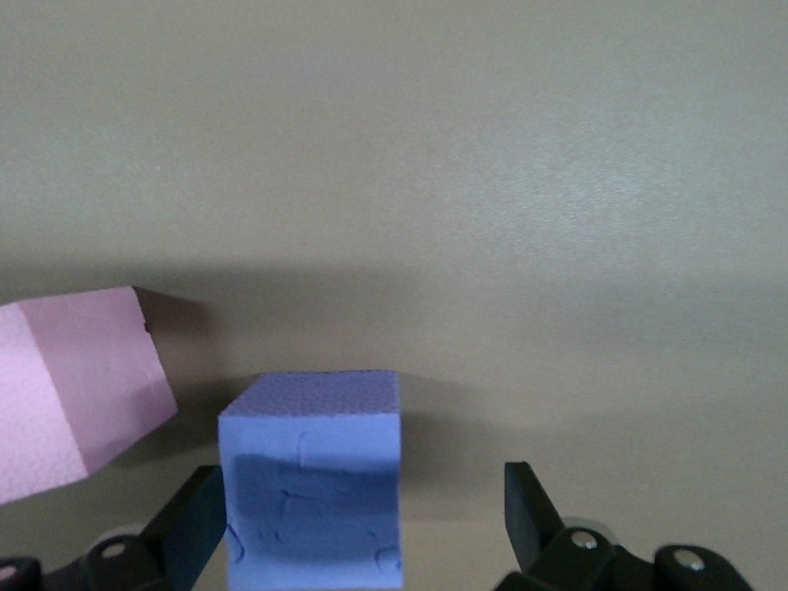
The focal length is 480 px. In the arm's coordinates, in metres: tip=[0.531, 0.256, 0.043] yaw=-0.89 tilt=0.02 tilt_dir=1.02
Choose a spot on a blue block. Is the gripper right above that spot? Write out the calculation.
Blue block: pixel (308, 440)
Spot straight below the gripper: (365, 470)
Error right in the image ≈ -0.018 m
Error up in the image ≈ 0.014 m
Image right, in the arm's axes = (cos(yaw), sin(yaw)) = (cos(-0.89), sin(-0.89)) = (0.629, -0.777)
Image up, in the arm's axes = (-sin(yaw), cos(yaw)) = (0.777, 0.629)
Move = error right × image right + error up × image up = -0.018 × (0.629, -0.777) + 0.014 × (0.777, 0.629) = (0.000, 0.023) m
Target = tip + move = (0.531, 0.256) + (0.000, 0.023) = (0.531, 0.279) m
Length of the move = √(0.000² + 0.023²) = 0.023 m
Lined up (within 0.02 m)? 0.023 ≥ 0.02, so no
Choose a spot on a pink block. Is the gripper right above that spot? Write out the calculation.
Pink block: pixel (86, 390)
Spot straight below the gripper: (365, 470)
Error right in the image ≈ -0.095 m
Error up in the image ≈ 0.028 m
Image right, in the arm's axes = (cos(yaw), sin(yaw)) = (cos(-0.89), sin(-0.89)) = (0.629, -0.777)
Image up, in the arm's axes = (-sin(yaw), cos(yaw)) = (0.777, 0.629)
Move = error right × image right + error up × image up = -0.095 × (0.629, -0.777) + 0.028 × (0.777, 0.629) = (-0.038, 0.091) m
Target = tip + move = (0.531, 0.256) + (-0.038, 0.091) = (0.493, 0.347) m
Length of the move = √((-0.038)² + 0.091²) = 0.099 m
Lined up (within 0.02 m)? 0.099 ≥ 0.02, so no
